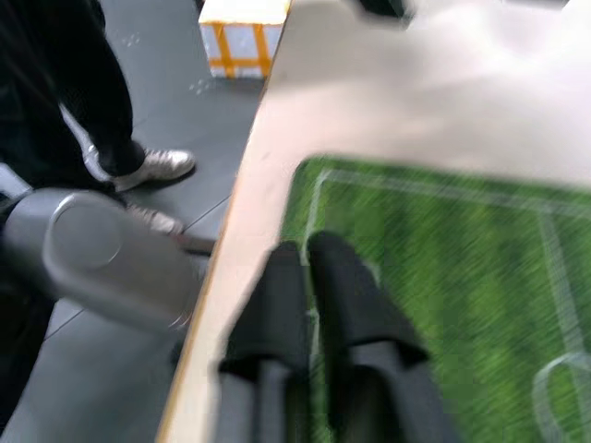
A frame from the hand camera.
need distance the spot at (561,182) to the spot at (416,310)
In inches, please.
4.0 inches.
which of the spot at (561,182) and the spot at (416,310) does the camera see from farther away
The spot at (561,182).
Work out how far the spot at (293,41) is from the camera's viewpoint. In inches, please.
9.3 inches.
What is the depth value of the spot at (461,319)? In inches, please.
5.3 inches.
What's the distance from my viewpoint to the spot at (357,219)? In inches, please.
6.2 inches.
